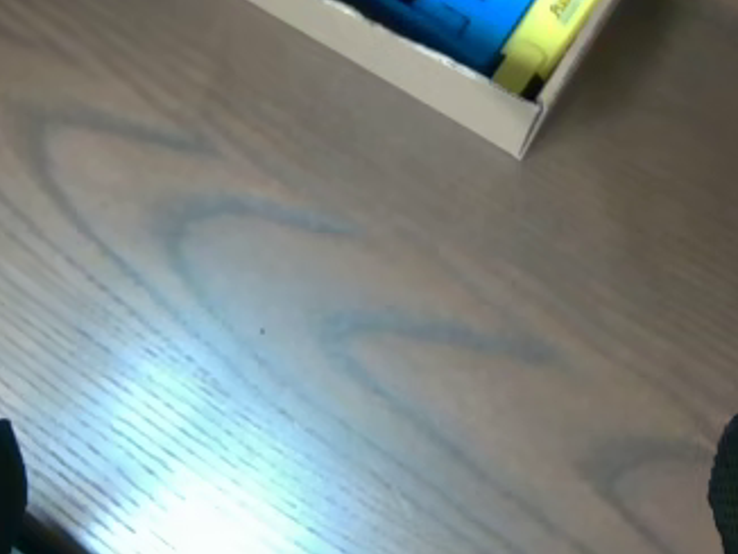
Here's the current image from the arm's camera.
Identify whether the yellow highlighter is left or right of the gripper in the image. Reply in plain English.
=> Right, no doubt.
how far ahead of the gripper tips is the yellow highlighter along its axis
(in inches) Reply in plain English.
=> Around 10.6 inches forward.
